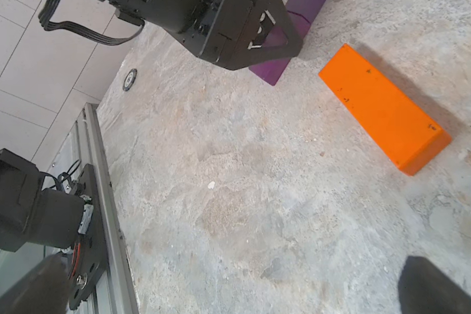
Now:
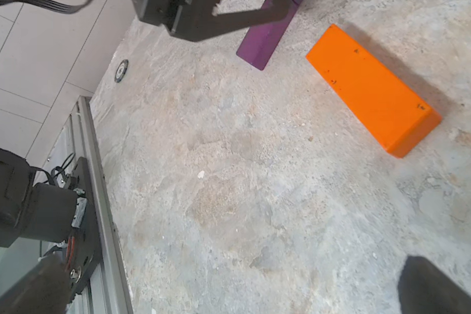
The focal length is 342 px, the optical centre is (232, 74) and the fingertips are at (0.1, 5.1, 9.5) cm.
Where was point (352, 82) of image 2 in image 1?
[364, 100]
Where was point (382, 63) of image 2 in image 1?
[393, 83]
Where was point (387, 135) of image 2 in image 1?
[398, 153]
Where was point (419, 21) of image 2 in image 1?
[429, 45]
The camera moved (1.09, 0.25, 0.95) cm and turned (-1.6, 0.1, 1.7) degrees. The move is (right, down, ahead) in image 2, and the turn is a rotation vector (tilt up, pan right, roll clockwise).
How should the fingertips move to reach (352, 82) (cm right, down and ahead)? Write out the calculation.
In image 1: (364, 100)
Lens distortion: small
Without the rotation = (364, 100) rotated by (1.6, -0.1, -1.7) degrees = (364, 86)
Parallax in x = 364 - 352 = 12 px
Pixels from centre = 364 - 232 = 132 px
Depth = (focal length × move right - pixels from centre × move ahead) / parallax = (342 × 1.09 - 132 × 0.95) / 12 = (372.78 - 125.4) / 12 = 247.38 / 12 = 20.6 cm
Right of the camera = (x - centre x) × depth / focal length = (352 - 232) × 20.6 / 342 = 7.2 cm
Down from the camera = (y - centre y) × depth / focal length = (82 - 74) × 20.6 / 342 = 0.5 cm
Offset = (right, down, depth) - fingertips = (7.2, 0.5, 20.6) - (0.1, 5.1, 9.5) = (7.1, -4.6, 11.1) cm
Between the fingers? no
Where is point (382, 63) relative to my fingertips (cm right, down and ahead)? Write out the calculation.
In image 1: (393, 83)
Lens distortion: small, but non-square pixels can throw off triangulation
Estimated depth ≈ 19.3 cm
Right of the camera = (x - centre x) × depth / focal length = (382 - 232) × 19.3 / 342 = 8.5 cm
Down from the camera = (y - centre y) × depth / focal length = (63 - 74) × 19.3 / 342 = -0.6 cm
Offset = (right, down, depth) - fingertips = (8.5, -0.6, 19.3) - (0.1, 5.1, 9.5) = (8.4, -5.7, 9.8) cm
Between the fingers? no
